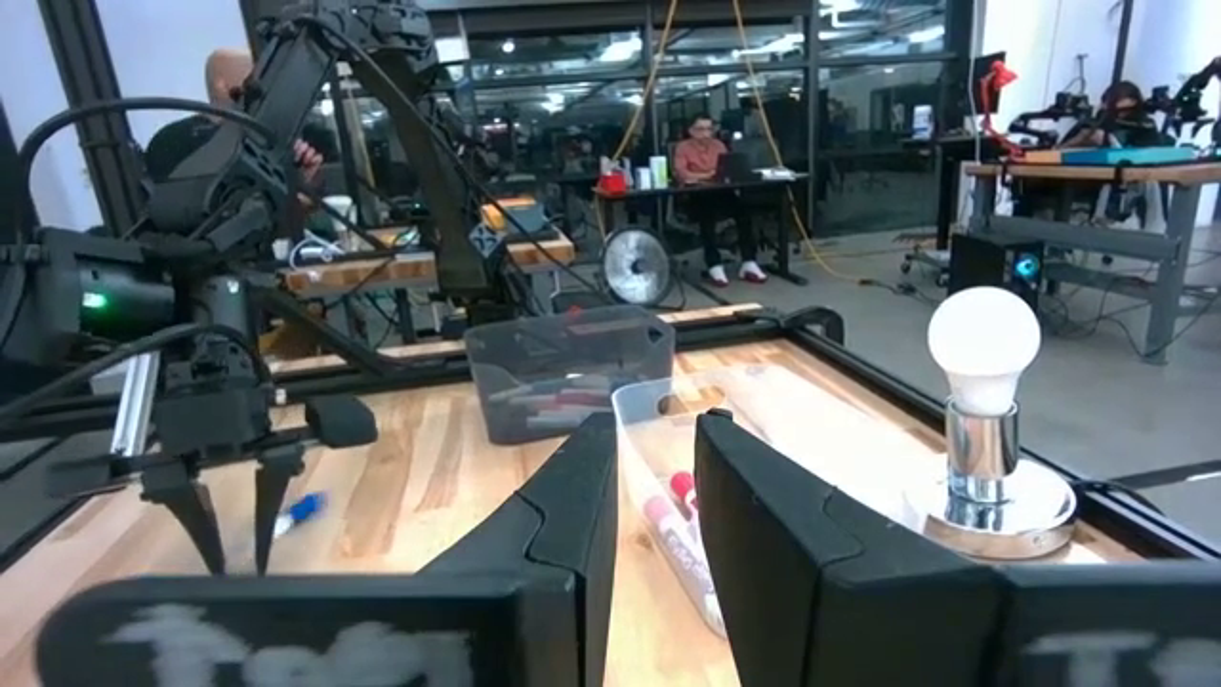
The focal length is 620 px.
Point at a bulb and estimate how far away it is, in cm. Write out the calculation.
Pixel: (985, 334)
Opposite edges: (953, 397), (1006, 291)
Size in pixels = √((1006 − 953)² + (397 − 291)²) = 119 px
Actual size ≈ 6.9 cm
Depth = focal length × actual size ÷ size in pixels = 620 × 6.9 ÷ 119 = 35.9 cm
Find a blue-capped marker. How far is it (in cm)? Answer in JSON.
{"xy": [302, 512], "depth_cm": 48.4}
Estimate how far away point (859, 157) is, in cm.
434.4
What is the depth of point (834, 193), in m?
4.385
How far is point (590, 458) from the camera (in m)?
0.084
